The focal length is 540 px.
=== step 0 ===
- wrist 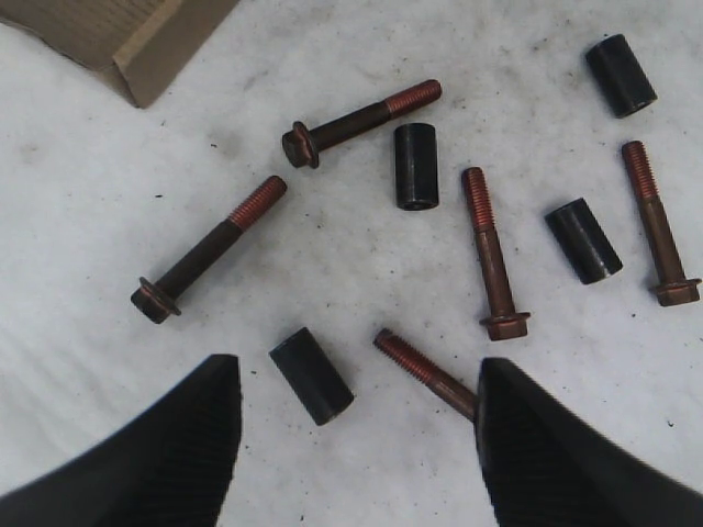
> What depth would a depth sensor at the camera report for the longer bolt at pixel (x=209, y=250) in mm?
210 mm
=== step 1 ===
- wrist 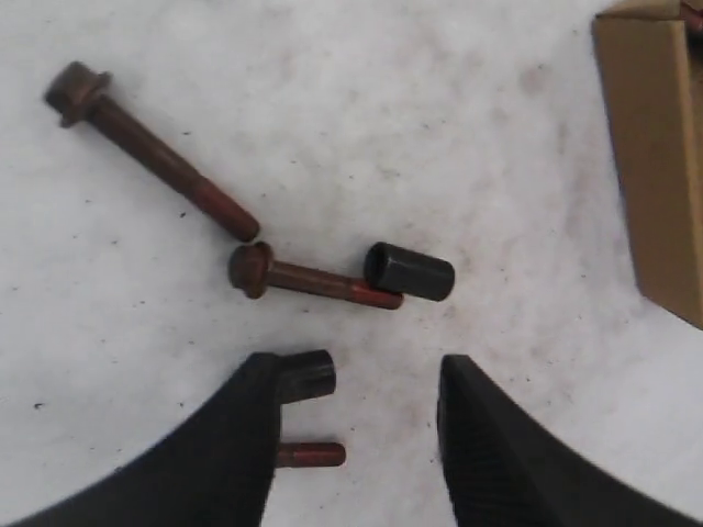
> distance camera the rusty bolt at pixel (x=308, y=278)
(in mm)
199 mm
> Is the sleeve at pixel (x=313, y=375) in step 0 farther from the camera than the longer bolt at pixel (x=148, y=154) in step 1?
Yes
